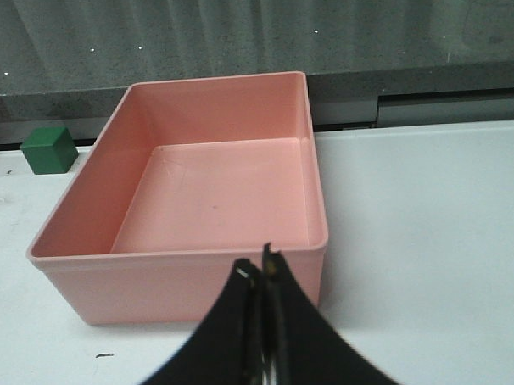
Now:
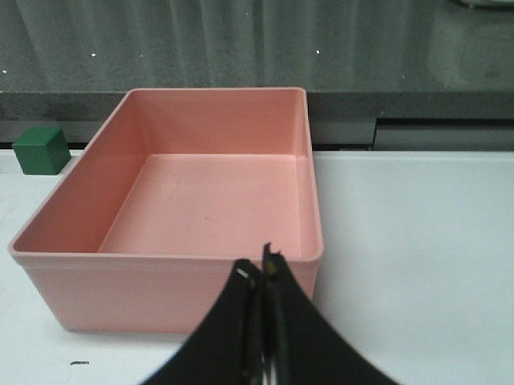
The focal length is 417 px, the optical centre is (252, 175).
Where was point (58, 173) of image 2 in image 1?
[67, 171]
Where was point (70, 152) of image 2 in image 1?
[77, 149]
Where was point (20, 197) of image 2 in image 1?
[33, 197]
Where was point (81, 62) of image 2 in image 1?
[80, 58]
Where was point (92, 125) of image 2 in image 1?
[96, 122]
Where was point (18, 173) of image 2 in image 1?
[28, 173]
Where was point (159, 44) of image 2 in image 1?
[156, 34]
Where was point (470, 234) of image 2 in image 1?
[476, 208]
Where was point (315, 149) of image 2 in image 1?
[317, 130]
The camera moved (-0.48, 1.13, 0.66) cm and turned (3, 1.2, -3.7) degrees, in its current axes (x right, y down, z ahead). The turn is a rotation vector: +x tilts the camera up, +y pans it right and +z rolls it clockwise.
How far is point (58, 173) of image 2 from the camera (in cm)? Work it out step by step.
Match in image 1: (67, 171)
Lens distortion: small
With the camera's turn undone = (67, 171) rotated by (-3, -1.2, 3.7) degrees = (56, 181)
Disparity in y = 181 - 173 = 8 px, too small to triangulate
Estimated depth ≈ 59.3 cm
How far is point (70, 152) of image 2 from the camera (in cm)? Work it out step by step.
Match in image 1: (77, 149)
Lens distortion: small
With the camera's turn undone = (77, 149) rotated by (-3, -1.2, 3.7) degrees = (68, 159)
Disparity in y = 159 - 152 = 7 px, too small to triangulate
Estimated depth ≈ 64.0 cm
